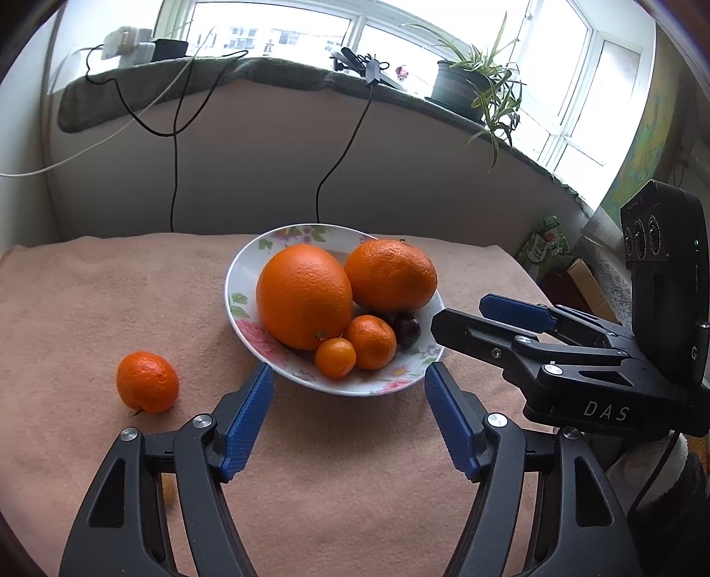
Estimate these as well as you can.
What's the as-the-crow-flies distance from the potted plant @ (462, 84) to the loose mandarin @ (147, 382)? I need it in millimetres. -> 624
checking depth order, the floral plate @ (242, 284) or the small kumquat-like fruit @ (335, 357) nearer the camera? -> small kumquat-like fruit
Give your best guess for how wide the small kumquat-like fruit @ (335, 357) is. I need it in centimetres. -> 2.4
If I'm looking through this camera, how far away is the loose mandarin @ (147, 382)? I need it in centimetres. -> 11.1
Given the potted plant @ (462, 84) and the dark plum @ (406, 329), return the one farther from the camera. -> potted plant
